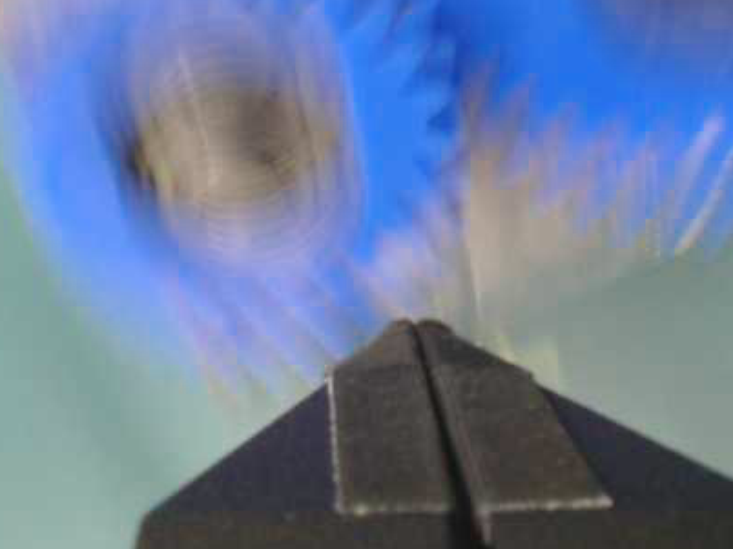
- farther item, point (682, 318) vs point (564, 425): point (682, 318)
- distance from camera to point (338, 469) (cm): 10.1
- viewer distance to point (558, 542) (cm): 9.0
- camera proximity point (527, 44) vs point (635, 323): point (527, 44)
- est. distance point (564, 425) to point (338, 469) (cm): 2.3
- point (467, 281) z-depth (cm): 23.9
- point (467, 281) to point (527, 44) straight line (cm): 8.3
